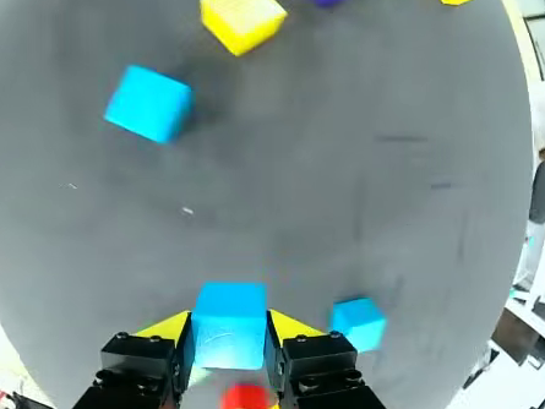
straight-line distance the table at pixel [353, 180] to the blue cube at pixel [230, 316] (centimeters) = 11.5
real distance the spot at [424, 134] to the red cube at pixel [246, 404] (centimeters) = 25.2
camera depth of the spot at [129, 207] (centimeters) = 13.7
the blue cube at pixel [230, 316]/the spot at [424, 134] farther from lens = spot at [424, 134]
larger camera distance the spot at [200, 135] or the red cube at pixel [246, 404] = red cube at pixel [246, 404]
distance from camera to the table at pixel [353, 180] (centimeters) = 16.3
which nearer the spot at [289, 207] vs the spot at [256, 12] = spot at [256, 12]
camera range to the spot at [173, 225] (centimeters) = 14.5
